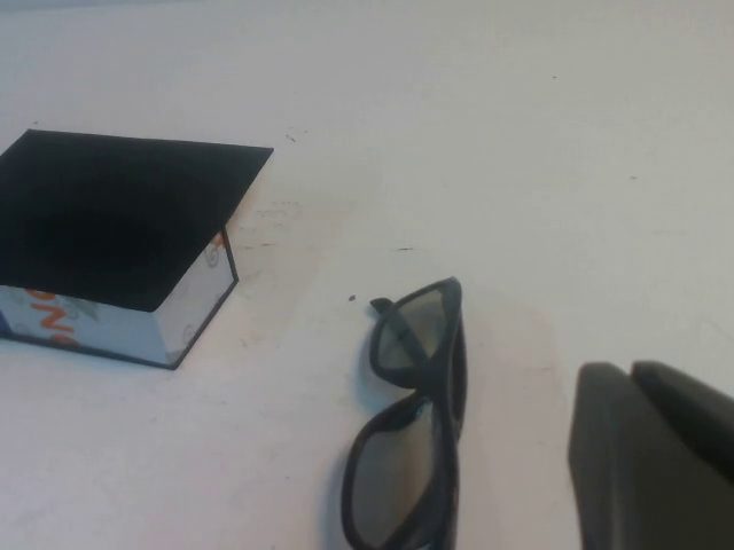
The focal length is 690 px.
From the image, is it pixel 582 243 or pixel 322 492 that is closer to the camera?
pixel 322 492

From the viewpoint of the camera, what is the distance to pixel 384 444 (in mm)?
276

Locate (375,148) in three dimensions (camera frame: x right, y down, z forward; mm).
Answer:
(12, -91, 464)

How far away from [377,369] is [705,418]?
21.4cm

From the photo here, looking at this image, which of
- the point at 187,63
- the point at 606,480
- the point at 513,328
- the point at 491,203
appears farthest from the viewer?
the point at 187,63

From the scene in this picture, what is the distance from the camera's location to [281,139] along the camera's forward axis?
1.582 feet

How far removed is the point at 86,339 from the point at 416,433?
16.3cm

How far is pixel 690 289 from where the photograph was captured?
33.5cm

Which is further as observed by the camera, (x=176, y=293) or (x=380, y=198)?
(x=380, y=198)

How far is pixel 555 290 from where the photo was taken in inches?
13.49

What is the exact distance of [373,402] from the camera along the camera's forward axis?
11.76 inches

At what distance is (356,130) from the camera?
1.587 feet

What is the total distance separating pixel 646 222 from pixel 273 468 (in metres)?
0.240

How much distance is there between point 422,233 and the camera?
1.275 ft

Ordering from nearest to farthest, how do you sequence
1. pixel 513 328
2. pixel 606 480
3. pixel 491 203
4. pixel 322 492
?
pixel 606 480, pixel 322 492, pixel 513 328, pixel 491 203

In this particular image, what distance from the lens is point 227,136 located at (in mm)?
491

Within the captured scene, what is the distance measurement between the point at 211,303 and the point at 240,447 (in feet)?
0.284

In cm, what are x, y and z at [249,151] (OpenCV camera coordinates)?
(-6.1, -7.4, 38.9)

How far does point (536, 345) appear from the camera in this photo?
0.315 m

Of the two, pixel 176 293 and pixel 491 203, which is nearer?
pixel 176 293

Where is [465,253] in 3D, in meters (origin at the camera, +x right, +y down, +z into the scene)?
(0.058, -0.016, 0.371)

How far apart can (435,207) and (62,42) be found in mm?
446

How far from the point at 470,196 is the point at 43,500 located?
0.894 feet
